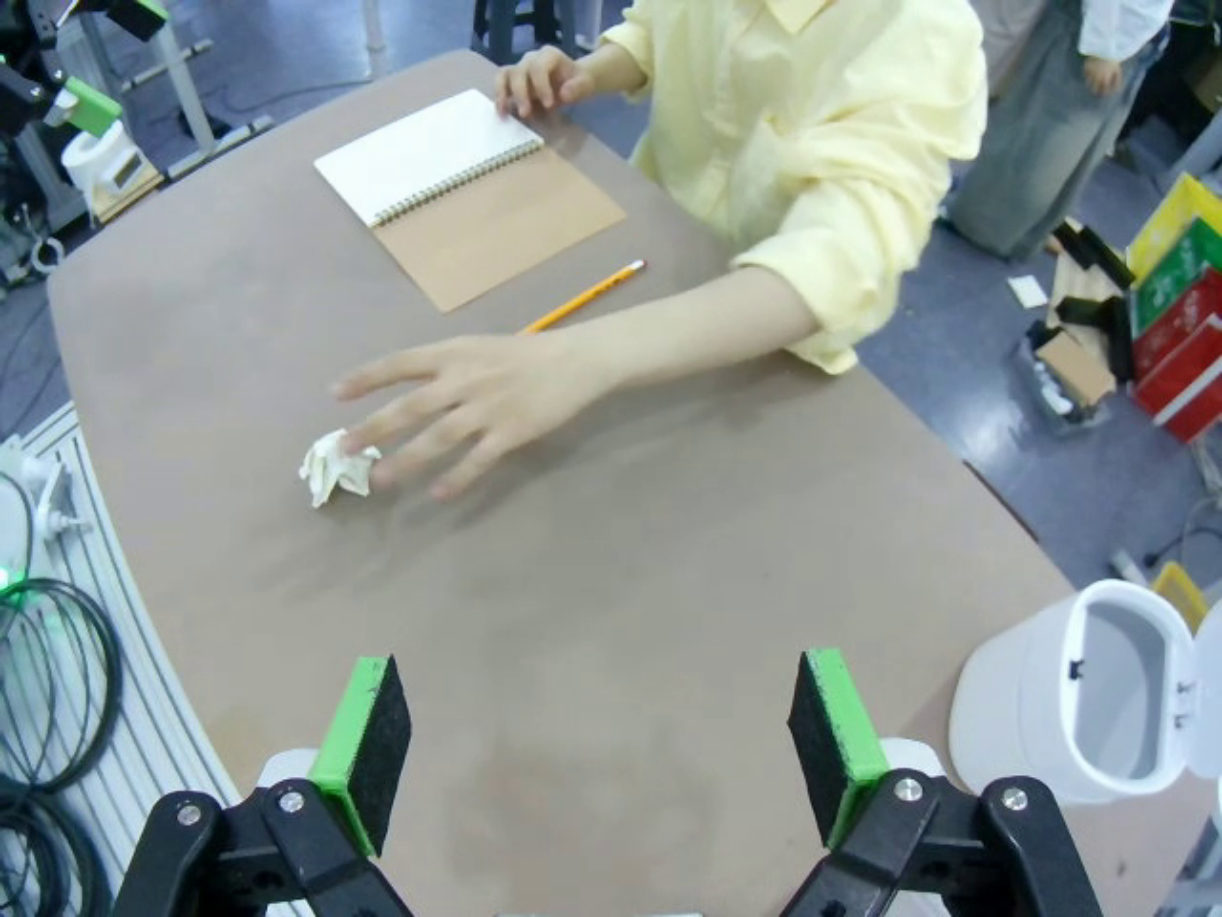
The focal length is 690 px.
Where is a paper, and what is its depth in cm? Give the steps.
Pixel: (325, 469)
Opposite edges: (326, 436), (352, 492)
Apparent size = sqrt((352 - 326)**2 + (492 - 436)**2) = 62 px
Actual size ~ 4.5 cm
Distance from the camera = focal length * actual size / apparent size = 690 * 4.5 / 62 = 50.1 cm
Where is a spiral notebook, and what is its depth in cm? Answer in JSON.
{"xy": [455, 186], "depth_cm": 63.8}
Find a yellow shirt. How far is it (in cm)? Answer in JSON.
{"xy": [812, 123], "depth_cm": 52.2}
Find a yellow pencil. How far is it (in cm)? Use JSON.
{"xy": [634, 268], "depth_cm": 59.6}
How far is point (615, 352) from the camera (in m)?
0.441
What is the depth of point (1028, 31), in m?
1.288
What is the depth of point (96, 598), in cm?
56.7
